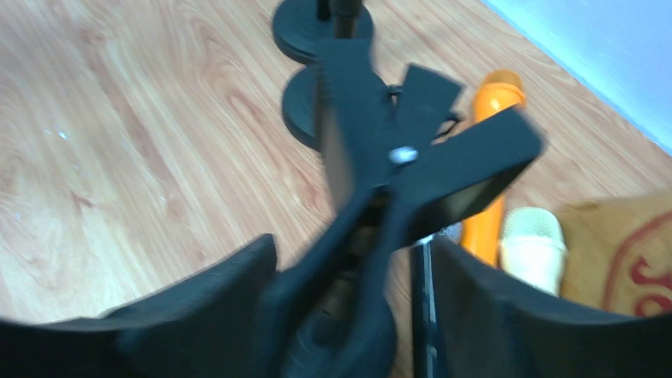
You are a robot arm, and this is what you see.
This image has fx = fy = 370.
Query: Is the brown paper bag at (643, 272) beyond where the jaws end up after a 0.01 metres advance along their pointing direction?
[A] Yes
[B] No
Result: [A] Yes
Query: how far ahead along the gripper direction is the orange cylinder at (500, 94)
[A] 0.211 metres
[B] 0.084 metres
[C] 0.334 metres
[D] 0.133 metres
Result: [A] 0.211 metres
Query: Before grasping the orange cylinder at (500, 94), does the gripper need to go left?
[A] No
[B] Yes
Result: [A] No
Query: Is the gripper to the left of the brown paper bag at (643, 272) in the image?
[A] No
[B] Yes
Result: [B] Yes
